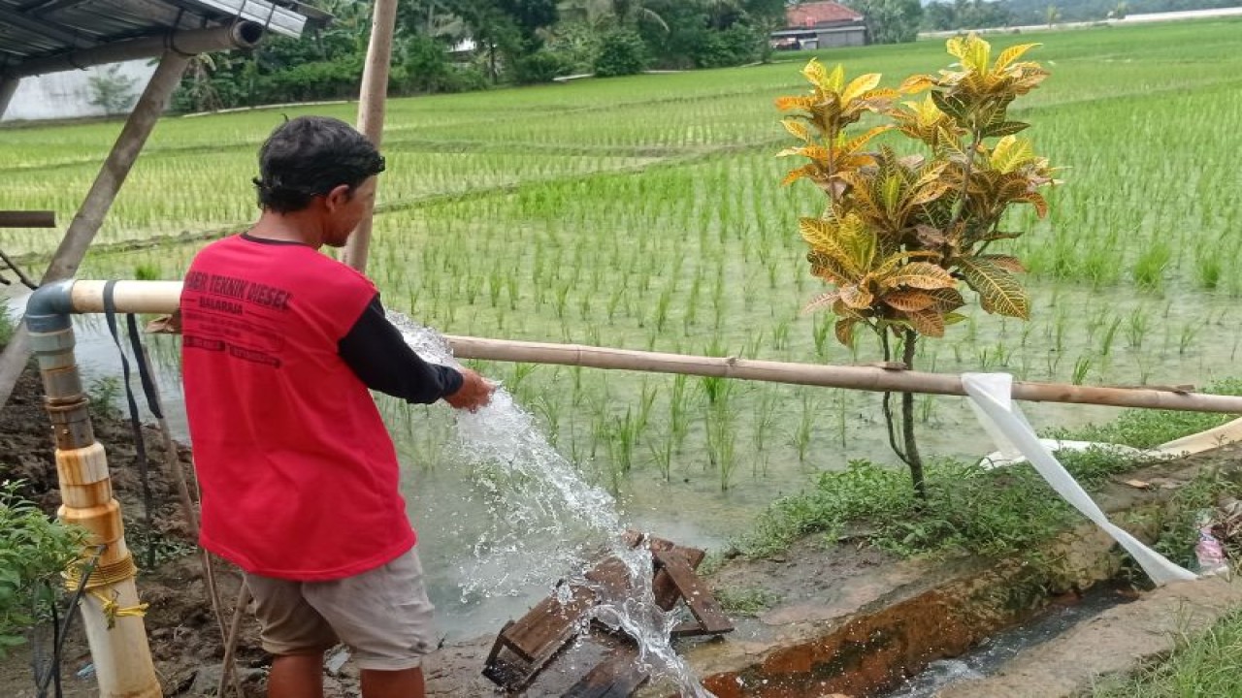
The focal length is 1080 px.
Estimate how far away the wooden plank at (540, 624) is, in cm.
230.9
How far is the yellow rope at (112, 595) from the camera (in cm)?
192.3
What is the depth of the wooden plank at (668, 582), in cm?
245.7
